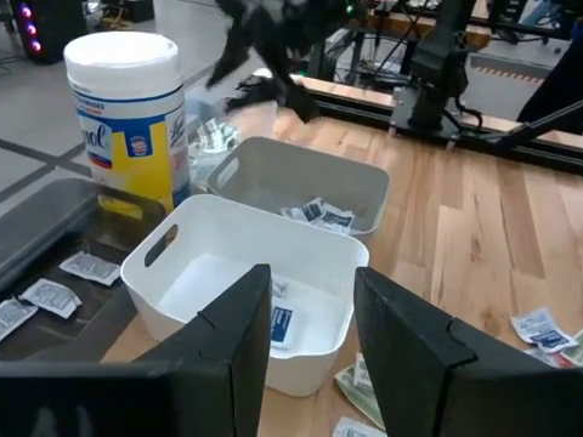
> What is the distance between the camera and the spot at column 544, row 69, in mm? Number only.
3397
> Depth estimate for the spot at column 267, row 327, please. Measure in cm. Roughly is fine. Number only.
9
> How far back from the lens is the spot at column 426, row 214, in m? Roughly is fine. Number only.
0.56
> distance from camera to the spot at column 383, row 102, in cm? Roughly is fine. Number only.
82
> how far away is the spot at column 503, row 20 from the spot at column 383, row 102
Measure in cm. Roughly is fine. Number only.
111
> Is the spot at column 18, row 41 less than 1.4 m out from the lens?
No
